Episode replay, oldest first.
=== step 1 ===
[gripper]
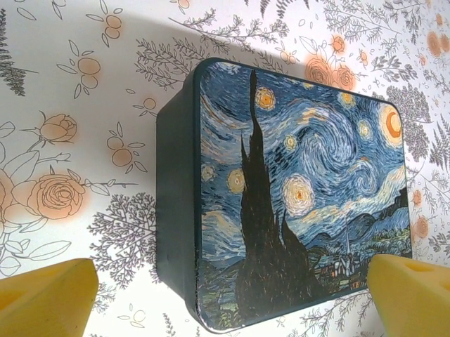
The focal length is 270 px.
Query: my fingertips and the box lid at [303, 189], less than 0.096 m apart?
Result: yep
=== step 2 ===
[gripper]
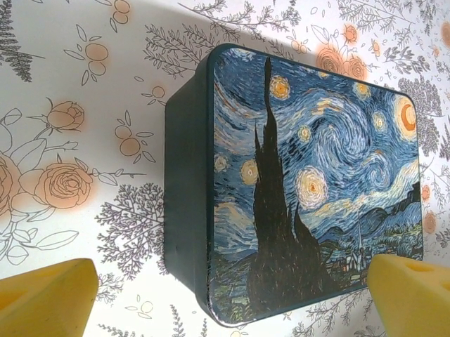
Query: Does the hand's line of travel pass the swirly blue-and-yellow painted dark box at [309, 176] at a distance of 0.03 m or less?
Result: nope
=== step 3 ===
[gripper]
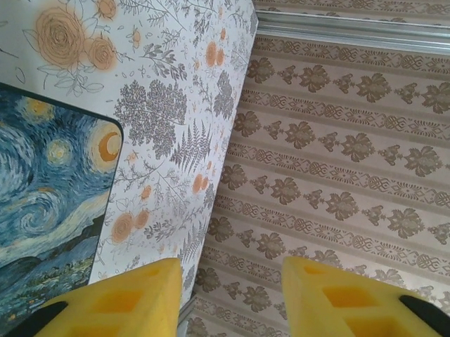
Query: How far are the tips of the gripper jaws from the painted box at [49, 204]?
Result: approx. 0.110 m
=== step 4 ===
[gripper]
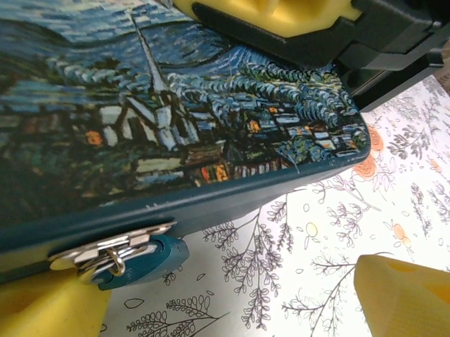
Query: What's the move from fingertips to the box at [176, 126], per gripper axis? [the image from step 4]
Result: left: 0.012 m; up: 0.055 m; back: 0.016 m
